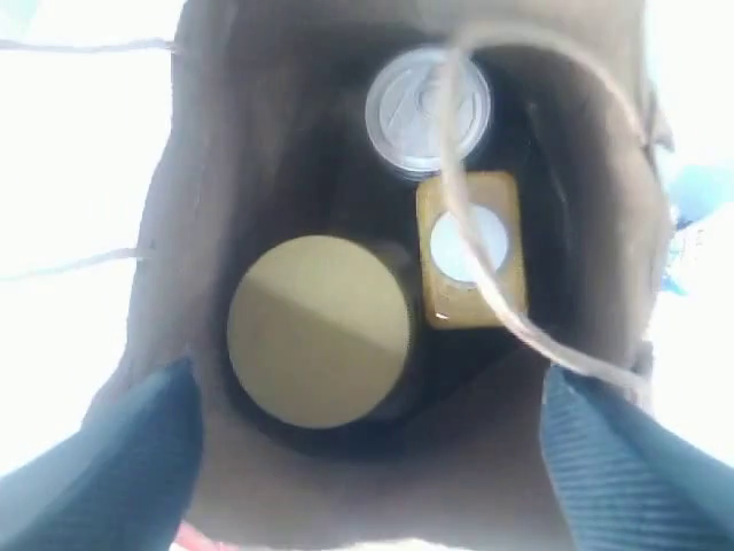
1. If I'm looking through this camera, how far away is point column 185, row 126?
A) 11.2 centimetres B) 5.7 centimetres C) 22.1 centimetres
C
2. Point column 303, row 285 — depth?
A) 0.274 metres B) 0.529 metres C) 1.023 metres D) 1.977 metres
A
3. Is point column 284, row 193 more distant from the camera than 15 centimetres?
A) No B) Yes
B
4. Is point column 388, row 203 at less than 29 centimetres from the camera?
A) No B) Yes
A
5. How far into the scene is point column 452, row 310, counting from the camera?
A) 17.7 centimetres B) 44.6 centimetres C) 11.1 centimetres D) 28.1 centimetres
D
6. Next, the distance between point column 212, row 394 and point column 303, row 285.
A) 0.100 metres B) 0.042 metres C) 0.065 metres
C
